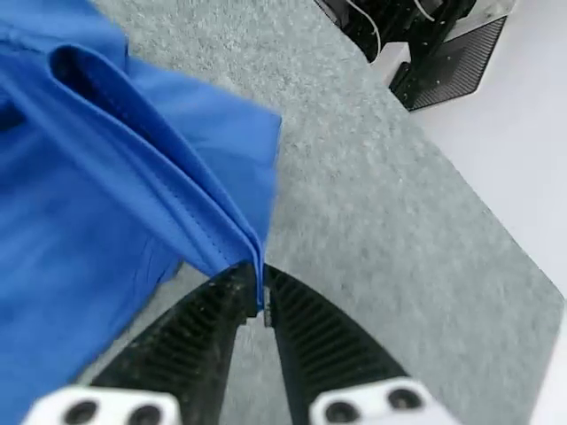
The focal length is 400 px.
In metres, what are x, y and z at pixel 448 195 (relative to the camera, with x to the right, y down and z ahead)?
(0.158, -0.011, 0.375)

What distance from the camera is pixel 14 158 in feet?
0.669

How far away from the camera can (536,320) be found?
0.425m

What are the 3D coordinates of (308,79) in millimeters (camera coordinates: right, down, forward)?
(23, -99, 313)

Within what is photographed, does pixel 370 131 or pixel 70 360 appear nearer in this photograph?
pixel 70 360

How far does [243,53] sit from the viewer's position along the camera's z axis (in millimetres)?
290

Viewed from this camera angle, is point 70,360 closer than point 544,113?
Yes

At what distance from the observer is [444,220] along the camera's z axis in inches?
14.67

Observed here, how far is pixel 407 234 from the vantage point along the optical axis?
0.348 m

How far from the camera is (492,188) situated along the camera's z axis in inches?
21.55

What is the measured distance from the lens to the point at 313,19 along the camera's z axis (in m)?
0.320

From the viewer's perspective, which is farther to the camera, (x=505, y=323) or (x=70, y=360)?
(x=505, y=323)

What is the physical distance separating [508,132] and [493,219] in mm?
237

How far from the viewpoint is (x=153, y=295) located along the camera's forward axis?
234 mm

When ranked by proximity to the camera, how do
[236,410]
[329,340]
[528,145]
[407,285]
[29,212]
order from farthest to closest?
[528,145] > [407,285] > [236,410] > [29,212] > [329,340]

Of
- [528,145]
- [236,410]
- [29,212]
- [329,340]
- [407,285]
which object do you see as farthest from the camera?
[528,145]

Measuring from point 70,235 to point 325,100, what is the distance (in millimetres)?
206

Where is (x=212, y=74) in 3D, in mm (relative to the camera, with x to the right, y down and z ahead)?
(-46, -91, 278)

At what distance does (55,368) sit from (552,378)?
46.1 cm

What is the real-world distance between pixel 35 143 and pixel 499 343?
429 millimetres

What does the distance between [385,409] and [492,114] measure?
0.649m

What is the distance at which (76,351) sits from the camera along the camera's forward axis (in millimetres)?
213

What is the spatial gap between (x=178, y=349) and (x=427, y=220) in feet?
1.027
